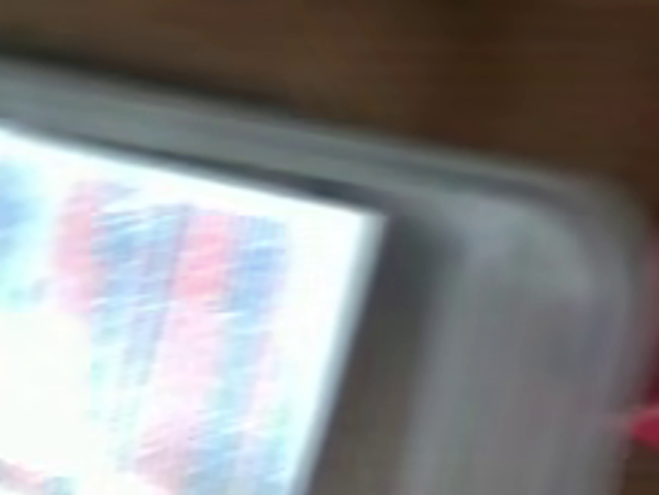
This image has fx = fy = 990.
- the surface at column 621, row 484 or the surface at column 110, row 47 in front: the surface at column 110, row 47
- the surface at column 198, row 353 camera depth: 22.4 centimeters
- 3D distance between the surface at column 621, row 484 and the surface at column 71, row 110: 17.6 centimeters
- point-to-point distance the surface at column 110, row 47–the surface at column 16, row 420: 8.9 centimeters
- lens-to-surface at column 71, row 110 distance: 22.6 centimeters
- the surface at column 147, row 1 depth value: 22.6 centimeters
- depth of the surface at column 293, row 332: 22.7 centimeters
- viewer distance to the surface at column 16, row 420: 21.5 centimeters
